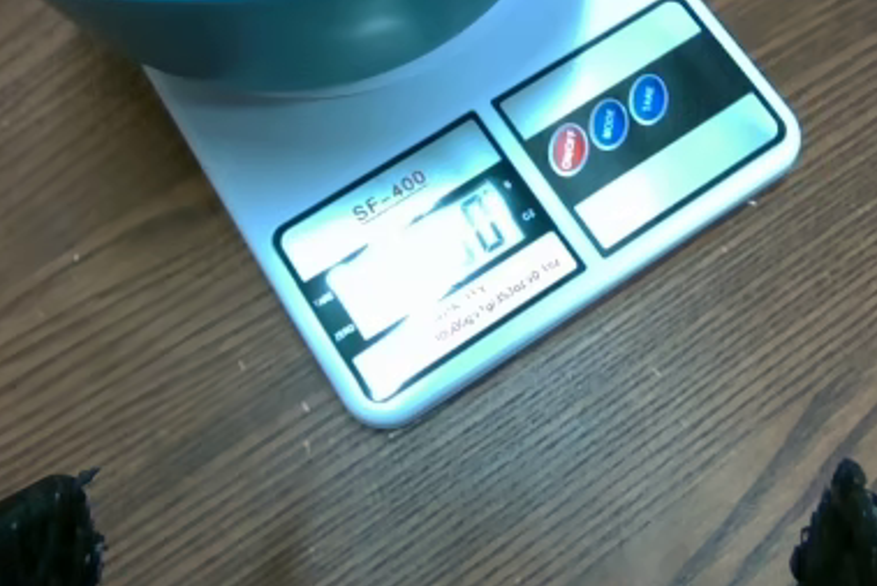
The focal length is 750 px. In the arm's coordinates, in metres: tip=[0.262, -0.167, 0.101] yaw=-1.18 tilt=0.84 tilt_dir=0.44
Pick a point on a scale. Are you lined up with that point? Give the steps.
Scale: pixel (452, 193)
Going straight down, the gripper lands at: (479, 541)
Error right in the picture ≈ -0.007 m
Error up in the picture ≈ 0.090 m
Picture right, in the arm's axes = (cos(yaw), sin(yaw)) = (cos(-1.18), sin(-1.18)) = (0.381, -0.925)
Picture up, in the arm's axes = (-sin(yaw), cos(yaw)) = (0.925, 0.381)
Move = error right × picture right + error up × picture up = -0.007 × (0.381, -0.925) + 0.090 × (0.925, 0.381) = (0.081, 0.041) m
Target = tip + move = (0.262, -0.167) + (0.081, 0.041) = (0.343, -0.126) m
Length of the move = √(0.081² + 0.041²) = 0.091 m
Lined up (within 0.02 m)? 0.091 ≥ 0.02, so no
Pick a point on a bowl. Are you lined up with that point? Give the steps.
Bowl: pixel (313, 31)
Going straight down, the gripper lands at: (479, 541)
Error right in the picture ≈ -0.032 m
Error up in the picture ≈ 0.094 m
Picture right, in the arm's axes = (cos(yaw), sin(yaw)) = (cos(-1.18), sin(-1.18)) = (0.381, -0.925)
Picture up, in the arm's axes = (-sin(yaw), cos(yaw)) = (0.925, 0.381)
Move = error right × picture right + error up × picture up = -0.032 × (0.381, -0.925) + 0.094 × (0.925, 0.381) = (0.075, 0.065) m
Target = tip + move = (0.262, -0.167) + (0.075, 0.065) = (0.337, -0.102) m
Length of the move = √(0.075² + 0.065²) = 0.099 m
Lined up (within 0.02 m)? 0.099 ≥ 0.02, so no
